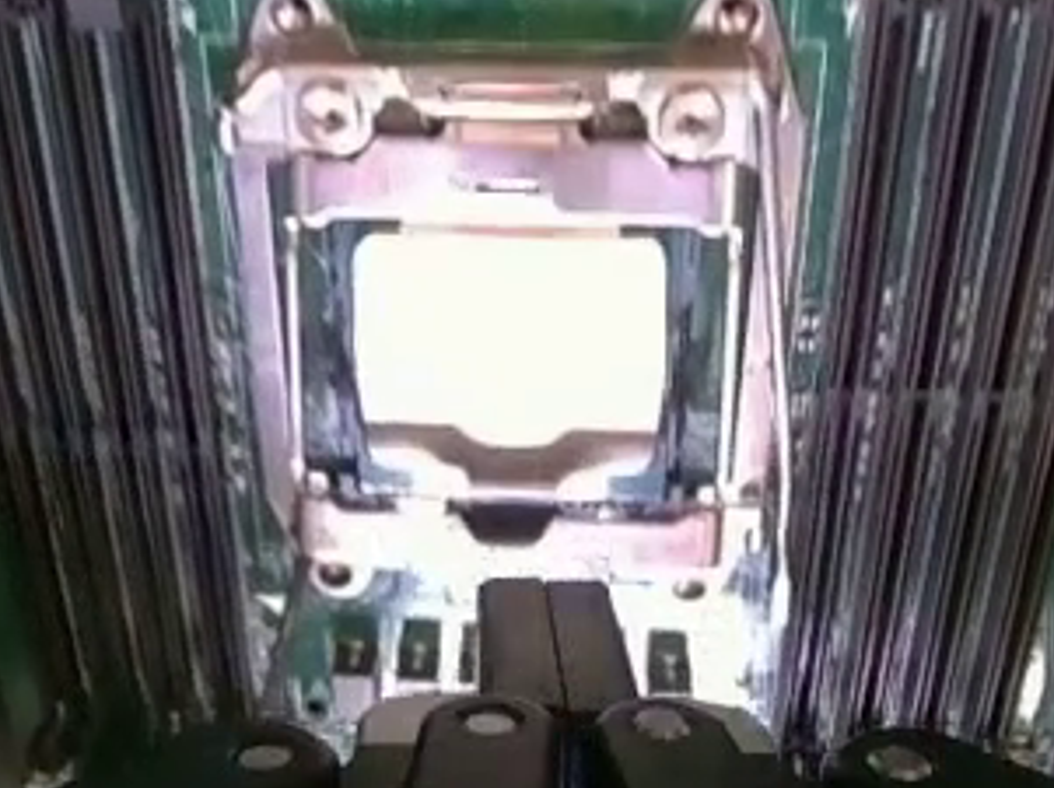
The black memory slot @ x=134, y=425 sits eight inches from the camera.
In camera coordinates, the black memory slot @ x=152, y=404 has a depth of eight inches.
